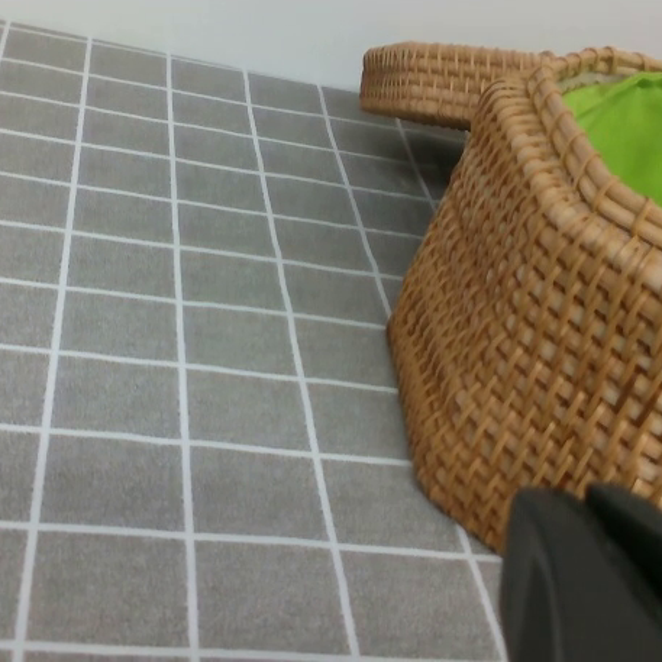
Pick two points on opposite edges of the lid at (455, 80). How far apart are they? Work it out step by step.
True span ≈ 4.7 cm
Endpoints: (452, 127), (459, 45)
Span in pixels = √((459 − 452)² + (127 − 45)²) = 82 px
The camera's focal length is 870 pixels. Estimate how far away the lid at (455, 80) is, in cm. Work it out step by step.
Distance = focal length × true span ÷ span in pixels = 870 × 4.7 ÷ 82 = 49.9 cm
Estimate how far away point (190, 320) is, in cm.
43.7
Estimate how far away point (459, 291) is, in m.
0.379
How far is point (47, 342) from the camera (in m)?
0.400
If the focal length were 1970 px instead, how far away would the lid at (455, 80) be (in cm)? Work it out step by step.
Distance = focal length × true span ÷ span in pixels = 1970 × 4.7 ÷ 82 = 112.9 cm
